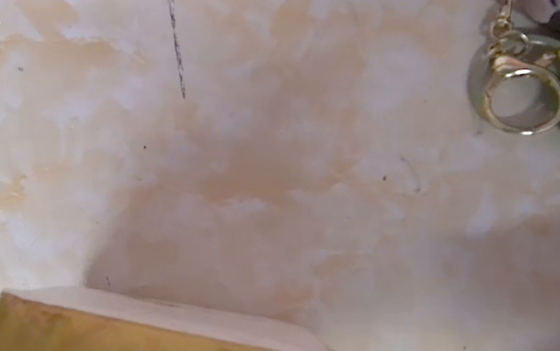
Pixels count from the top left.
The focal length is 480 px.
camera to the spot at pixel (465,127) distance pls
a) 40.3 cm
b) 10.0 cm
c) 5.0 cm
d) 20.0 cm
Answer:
d
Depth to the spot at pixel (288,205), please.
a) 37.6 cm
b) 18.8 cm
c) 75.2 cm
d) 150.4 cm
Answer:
b
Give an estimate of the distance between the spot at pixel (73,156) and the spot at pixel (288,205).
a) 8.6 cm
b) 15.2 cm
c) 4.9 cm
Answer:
a
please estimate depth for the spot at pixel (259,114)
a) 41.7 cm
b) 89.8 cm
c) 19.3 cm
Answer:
c
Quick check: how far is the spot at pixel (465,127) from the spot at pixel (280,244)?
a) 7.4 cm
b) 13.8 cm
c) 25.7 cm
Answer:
a
